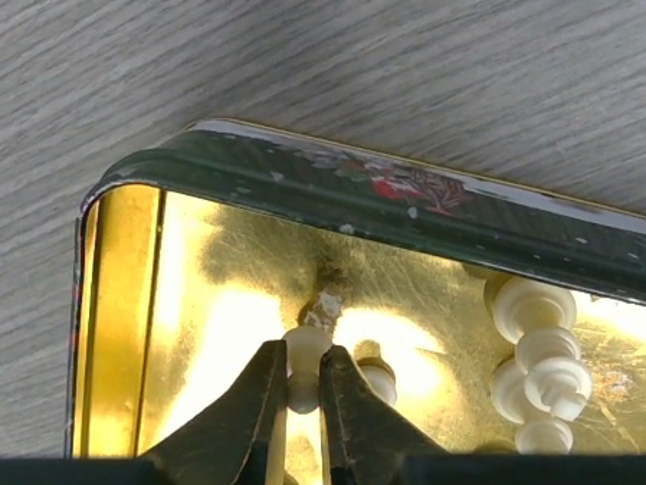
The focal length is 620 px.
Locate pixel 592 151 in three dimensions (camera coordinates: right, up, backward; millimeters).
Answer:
(64, 21, -149)

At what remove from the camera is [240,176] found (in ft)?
0.363

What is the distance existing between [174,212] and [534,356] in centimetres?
9.4

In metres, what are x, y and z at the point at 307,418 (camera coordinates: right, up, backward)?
(-0.005, -0.051, -0.180)

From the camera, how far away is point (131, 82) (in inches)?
6.11

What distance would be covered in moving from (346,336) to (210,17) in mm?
87

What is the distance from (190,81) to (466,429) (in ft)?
0.394

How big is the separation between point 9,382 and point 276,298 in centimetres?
9.3

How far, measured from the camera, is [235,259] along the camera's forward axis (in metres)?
0.164

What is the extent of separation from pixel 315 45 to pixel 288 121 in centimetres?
1.9

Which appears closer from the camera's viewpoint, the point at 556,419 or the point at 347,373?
the point at 347,373

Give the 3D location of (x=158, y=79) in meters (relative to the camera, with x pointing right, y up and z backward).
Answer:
(-0.040, 0.040, -0.154)

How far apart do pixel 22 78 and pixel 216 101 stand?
0.050 meters

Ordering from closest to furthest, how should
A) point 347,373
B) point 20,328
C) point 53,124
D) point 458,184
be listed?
point 347,373 < point 458,184 < point 53,124 < point 20,328

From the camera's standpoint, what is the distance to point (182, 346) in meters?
0.175

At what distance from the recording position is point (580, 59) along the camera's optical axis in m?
0.143

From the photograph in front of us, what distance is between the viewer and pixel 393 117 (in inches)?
5.95

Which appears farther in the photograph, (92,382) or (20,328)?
(20,328)

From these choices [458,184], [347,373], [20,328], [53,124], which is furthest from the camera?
[20,328]

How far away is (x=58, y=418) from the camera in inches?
7.60

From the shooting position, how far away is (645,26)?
5.49 inches

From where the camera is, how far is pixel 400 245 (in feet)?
0.353

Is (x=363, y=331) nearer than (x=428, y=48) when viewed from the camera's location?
No
